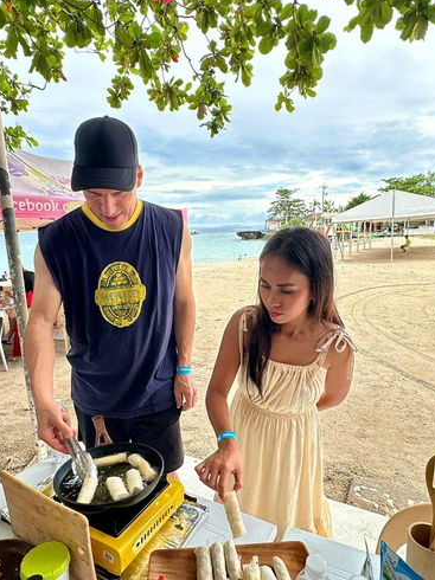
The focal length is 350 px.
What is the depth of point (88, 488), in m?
1.10
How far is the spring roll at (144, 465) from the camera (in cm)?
121.4
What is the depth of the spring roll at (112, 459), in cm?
126.3
